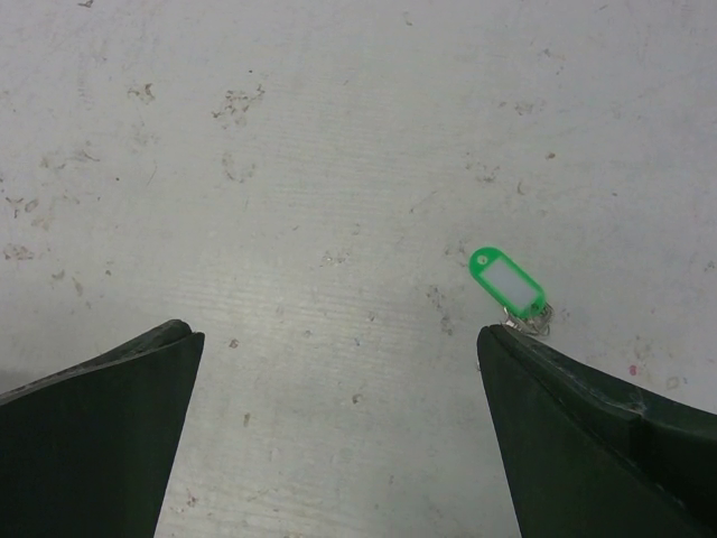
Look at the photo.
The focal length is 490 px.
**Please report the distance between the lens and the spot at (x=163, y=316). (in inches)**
11.3 inches.

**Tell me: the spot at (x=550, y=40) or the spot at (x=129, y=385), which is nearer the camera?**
The spot at (x=129, y=385).

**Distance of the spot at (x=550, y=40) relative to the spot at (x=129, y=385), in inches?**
12.9 inches.

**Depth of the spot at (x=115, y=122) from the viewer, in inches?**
12.8 inches.

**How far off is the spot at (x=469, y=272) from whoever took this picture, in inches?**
11.1 inches.

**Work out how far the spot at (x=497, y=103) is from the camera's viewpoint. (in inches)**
12.1 inches.

